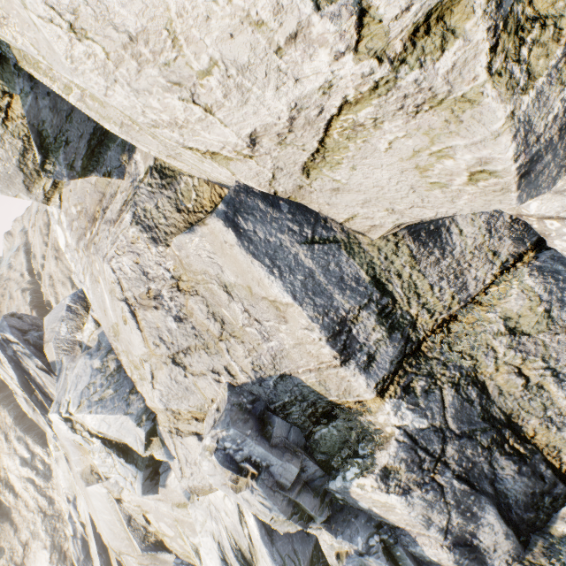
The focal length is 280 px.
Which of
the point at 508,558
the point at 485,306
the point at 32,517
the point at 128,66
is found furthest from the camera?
the point at 32,517

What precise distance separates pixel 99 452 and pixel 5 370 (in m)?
9.22

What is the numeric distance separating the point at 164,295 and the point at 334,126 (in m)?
6.40

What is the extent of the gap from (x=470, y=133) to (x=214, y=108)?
3231 mm

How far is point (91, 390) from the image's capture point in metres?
10.8

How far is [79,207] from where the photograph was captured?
9578 millimetres

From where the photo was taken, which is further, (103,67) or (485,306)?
(485,306)

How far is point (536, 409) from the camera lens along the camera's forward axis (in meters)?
5.99

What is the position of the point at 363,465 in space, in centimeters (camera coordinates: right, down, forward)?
(189, 427, 662)

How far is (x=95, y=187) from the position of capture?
347 inches

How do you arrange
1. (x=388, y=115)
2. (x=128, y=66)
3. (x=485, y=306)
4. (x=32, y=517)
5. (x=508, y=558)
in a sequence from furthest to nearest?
(x=32, y=517), (x=508, y=558), (x=485, y=306), (x=128, y=66), (x=388, y=115)

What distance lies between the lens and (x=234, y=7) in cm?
277

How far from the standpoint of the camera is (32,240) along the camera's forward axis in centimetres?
3353

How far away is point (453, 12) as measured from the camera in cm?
238

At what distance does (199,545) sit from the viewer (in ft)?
33.2

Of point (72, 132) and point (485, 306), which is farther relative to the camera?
point (72, 132)

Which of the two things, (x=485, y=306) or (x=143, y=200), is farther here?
(x=143, y=200)

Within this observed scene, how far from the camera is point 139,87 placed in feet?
13.0

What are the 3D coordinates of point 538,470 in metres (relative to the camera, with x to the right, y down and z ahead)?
(5.57, 4.10, 6.18)

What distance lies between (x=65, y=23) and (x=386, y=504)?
1044cm

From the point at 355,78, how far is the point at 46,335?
16.9m

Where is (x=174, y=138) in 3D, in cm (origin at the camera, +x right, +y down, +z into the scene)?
(-184, -245, 480)

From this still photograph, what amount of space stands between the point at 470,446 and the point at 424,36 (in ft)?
24.3
